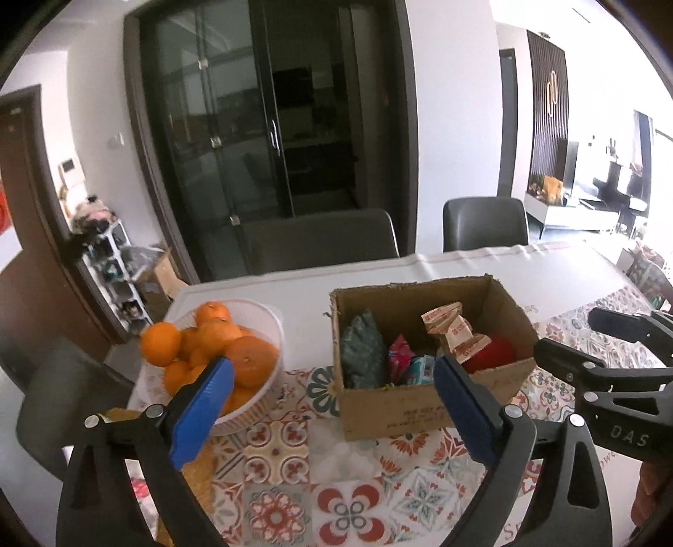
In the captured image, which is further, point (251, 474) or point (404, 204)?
point (404, 204)

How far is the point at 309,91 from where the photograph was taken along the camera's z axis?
200.7 centimetres

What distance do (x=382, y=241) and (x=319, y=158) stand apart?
2220mm

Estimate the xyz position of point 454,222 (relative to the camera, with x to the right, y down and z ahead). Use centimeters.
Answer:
(35.4, -18.5, 68.1)

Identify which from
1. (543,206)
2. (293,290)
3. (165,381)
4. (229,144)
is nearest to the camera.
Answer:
(165,381)

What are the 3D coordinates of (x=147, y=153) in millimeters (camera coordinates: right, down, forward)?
(-1063, -758, 1051)

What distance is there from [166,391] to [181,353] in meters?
0.077

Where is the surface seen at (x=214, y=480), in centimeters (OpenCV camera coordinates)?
(-16.8, 27.4, 25.9)

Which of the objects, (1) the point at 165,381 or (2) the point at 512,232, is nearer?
(1) the point at 165,381

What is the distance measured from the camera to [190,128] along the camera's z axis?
1.103 metres

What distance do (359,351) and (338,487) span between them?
7.29 inches

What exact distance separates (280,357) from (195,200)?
4.696 feet

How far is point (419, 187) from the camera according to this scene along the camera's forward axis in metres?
1.349

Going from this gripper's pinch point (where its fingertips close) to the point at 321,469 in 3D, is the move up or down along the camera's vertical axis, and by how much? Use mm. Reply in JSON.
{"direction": "down", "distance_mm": 206}

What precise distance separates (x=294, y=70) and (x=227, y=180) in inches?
62.18

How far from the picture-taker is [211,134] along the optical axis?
1148 mm

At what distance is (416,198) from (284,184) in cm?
76.5

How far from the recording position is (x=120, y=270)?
1.235 m

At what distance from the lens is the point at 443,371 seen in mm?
103

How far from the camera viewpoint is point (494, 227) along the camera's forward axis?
0.699 metres

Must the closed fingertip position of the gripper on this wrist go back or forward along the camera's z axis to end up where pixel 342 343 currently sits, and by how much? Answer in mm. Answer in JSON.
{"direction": "forward", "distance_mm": 165}

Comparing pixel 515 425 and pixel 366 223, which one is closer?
pixel 515 425

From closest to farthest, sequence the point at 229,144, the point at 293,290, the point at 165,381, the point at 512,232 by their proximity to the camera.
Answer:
the point at 165,381, the point at 293,290, the point at 512,232, the point at 229,144

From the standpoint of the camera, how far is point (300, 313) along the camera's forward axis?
0.523m

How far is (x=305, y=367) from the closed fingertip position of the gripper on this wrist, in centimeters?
30.7

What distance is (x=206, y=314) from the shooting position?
1.346 feet

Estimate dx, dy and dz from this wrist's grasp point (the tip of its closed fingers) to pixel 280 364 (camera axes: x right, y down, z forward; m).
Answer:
(-0.073, 0.073, 0.211)
